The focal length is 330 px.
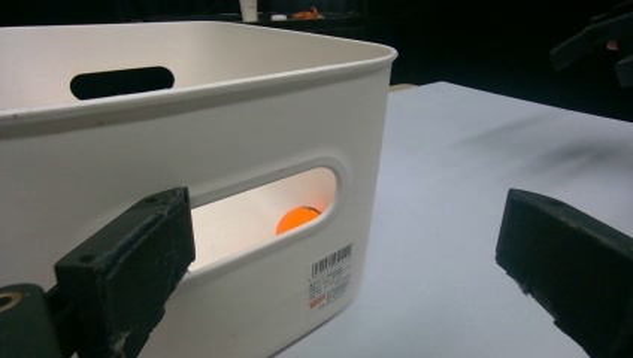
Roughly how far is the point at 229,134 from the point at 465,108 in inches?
21.92

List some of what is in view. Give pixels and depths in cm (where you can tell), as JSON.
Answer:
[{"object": "bin", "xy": [187, 112], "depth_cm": 9.0}, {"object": "orange ball", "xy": [296, 220]}]

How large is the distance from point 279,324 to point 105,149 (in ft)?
0.389

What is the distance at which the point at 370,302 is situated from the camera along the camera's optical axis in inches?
8.21

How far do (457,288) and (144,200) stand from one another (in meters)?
0.204

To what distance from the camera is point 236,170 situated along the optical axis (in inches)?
4.23

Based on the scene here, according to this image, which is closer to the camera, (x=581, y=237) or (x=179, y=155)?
(x=581, y=237)

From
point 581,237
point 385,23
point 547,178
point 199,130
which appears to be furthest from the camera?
point 385,23

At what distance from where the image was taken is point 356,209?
160 mm

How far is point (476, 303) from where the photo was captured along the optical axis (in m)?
0.206

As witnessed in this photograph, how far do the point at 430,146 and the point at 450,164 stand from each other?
0.053 meters

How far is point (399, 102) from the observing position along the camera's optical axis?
605mm

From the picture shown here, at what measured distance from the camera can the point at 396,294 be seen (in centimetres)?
21.4

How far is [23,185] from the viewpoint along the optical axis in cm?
7.6

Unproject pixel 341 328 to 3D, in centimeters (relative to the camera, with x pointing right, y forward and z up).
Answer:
(1.4, 19.2, -8.9)

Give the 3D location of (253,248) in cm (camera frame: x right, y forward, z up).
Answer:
(-2.5, 12.8, -2.7)

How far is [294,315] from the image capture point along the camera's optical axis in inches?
6.55

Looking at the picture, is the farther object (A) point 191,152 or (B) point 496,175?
(B) point 496,175
